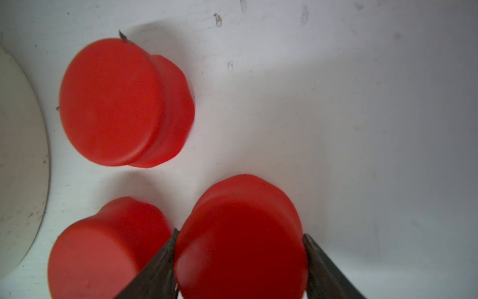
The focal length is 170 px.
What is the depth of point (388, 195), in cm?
9.4
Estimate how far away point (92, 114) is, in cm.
8.9
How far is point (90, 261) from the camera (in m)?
0.091
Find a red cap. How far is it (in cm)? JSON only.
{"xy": [127, 106], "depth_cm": 8.6}
